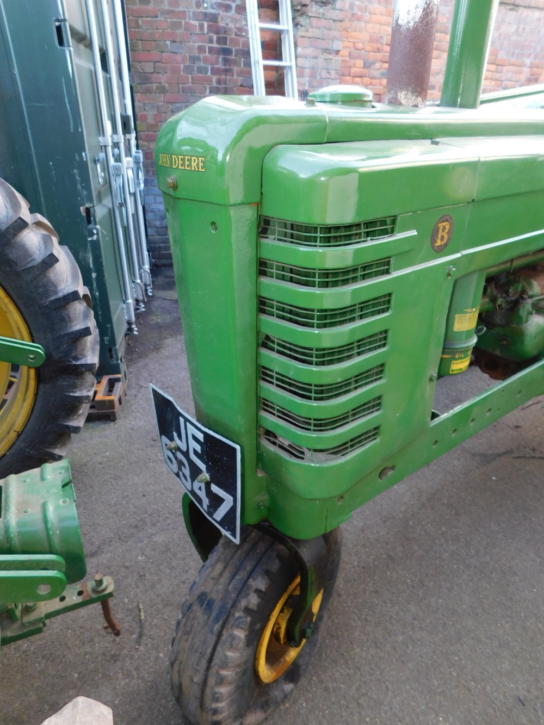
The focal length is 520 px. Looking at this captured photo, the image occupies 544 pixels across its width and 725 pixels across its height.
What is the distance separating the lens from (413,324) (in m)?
1.19

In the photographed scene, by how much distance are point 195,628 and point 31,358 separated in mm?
947

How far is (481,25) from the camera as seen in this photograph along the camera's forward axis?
1.40 m

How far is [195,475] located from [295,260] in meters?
0.61

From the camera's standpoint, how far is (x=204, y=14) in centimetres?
453

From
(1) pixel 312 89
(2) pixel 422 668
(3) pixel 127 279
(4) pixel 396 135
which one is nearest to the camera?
(4) pixel 396 135

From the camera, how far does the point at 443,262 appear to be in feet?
3.94

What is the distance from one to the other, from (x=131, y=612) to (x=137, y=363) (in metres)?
1.88

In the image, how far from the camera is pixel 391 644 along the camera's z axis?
1.63 meters

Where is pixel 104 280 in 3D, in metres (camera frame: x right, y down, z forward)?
(-0.87, -0.42, 2.69)

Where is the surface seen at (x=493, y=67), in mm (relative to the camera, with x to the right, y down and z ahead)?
(2717, -3623, 6383)

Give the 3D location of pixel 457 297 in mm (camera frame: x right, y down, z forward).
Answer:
(511, -180, 1434)

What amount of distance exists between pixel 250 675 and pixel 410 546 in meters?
0.93

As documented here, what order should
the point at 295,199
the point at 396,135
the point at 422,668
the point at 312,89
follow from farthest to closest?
the point at 312,89
the point at 422,668
the point at 396,135
the point at 295,199

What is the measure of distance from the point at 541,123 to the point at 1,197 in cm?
185

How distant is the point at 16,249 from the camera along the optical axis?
1862 mm

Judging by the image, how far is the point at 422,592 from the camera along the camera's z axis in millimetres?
1814

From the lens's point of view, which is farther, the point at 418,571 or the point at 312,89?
the point at 312,89

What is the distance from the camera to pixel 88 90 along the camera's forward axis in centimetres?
266

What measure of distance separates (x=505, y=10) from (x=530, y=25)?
486mm

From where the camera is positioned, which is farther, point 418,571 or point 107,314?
point 107,314

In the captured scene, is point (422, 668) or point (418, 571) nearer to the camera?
point (422, 668)

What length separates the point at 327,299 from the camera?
0.97 metres
